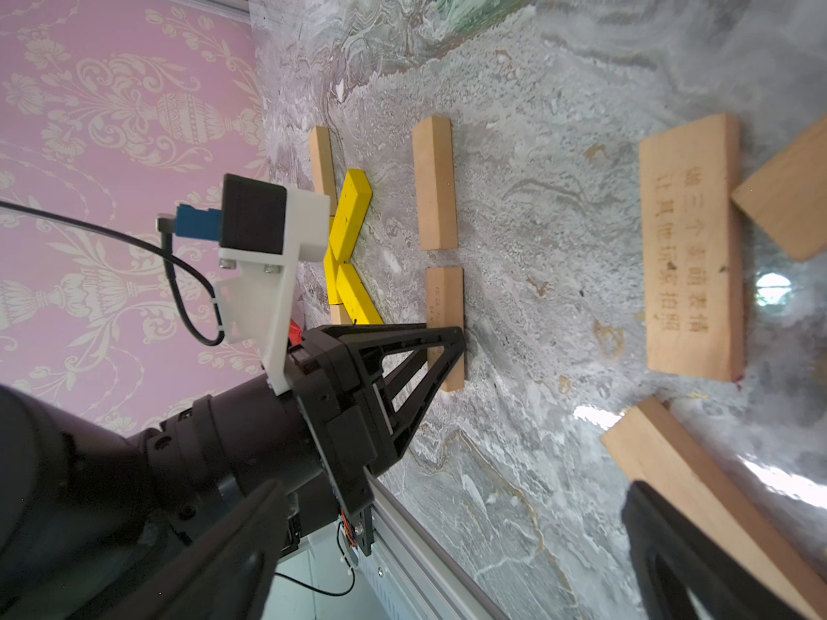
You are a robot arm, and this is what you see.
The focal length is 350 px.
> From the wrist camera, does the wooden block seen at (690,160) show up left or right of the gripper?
Right.
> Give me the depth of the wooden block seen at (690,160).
10.7 cm.
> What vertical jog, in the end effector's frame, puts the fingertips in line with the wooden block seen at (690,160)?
Up by 7.7 cm.
